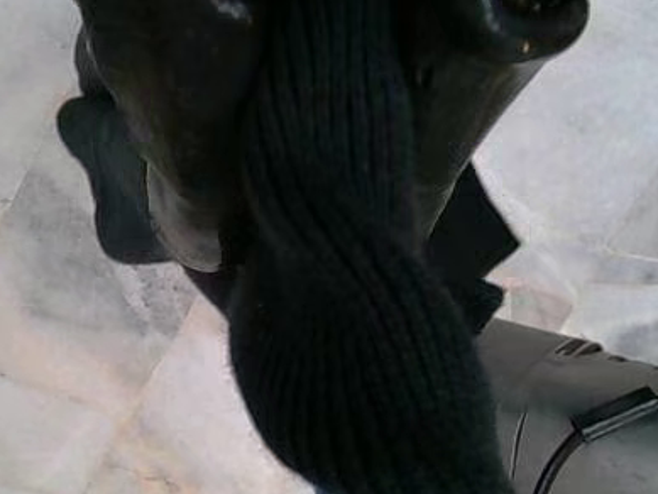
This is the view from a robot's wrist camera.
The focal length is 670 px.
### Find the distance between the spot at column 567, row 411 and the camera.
That's 29.4 cm.

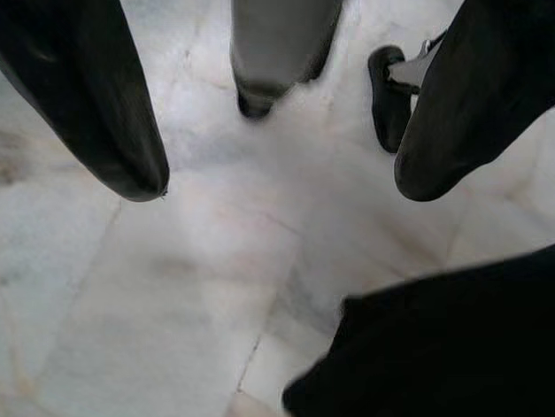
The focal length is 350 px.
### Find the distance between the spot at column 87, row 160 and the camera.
That's 7.2 cm.

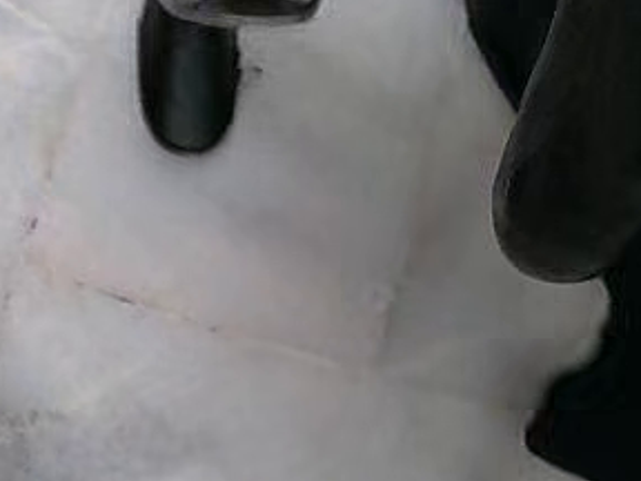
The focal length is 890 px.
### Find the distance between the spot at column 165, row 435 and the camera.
That's 64.3 cm.

